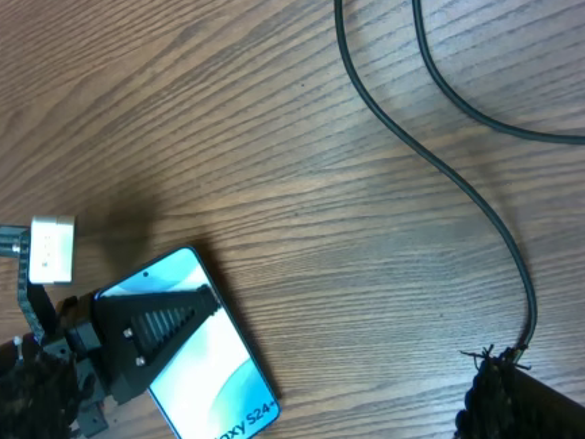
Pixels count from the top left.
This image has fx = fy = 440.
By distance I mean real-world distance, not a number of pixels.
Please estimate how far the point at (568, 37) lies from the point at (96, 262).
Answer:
37.6 centimeters
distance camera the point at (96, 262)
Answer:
38.1 centimeters
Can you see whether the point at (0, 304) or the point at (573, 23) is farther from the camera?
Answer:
the point at (0, 304)
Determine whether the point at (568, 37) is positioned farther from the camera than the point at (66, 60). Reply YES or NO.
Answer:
NO
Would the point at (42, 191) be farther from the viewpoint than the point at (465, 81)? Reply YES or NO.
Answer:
YES
